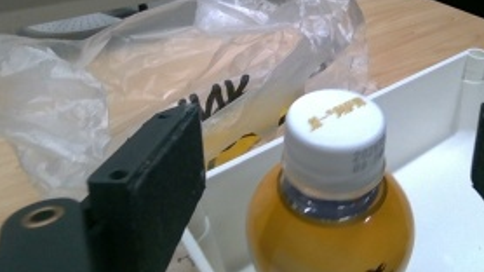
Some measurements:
Which direction of camera yaw, right or left, would bring the bottle @ <328, 224> closer to the middle of the image? Answer: right
If an object sitting exactly at the photo's centre swapped places with the white cap @ <333, 121>, which way would the white cap @ <333, 121> move, left or right? Answer: left
To crop the white cap @ <333, 121> out of the photo while keeping the bottle @ <328, 224>, which edge should you trim from: top or bottom? Answer: top
